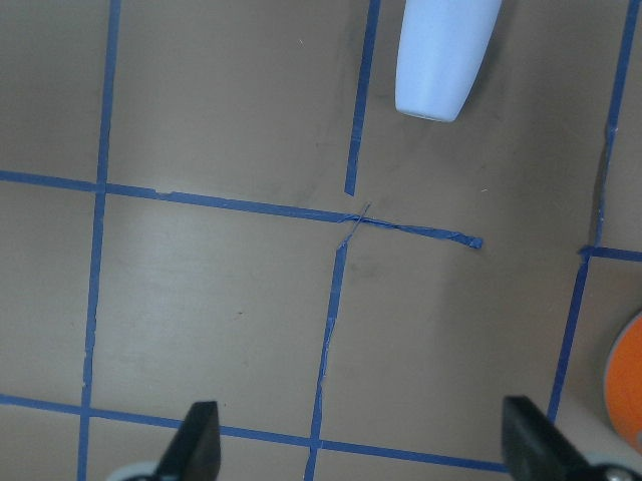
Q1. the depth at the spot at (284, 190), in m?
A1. Looks like 0.459m.

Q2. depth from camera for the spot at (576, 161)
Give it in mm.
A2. 446mm from the camera.

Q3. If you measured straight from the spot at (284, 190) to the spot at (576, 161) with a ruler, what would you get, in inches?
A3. Around 11.1in.

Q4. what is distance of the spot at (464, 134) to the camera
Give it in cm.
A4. Roughly 44.7cm from the viewpoint.

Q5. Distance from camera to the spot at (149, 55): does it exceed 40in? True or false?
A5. false

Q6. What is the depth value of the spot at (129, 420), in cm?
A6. Its depth is about 49.6cm.

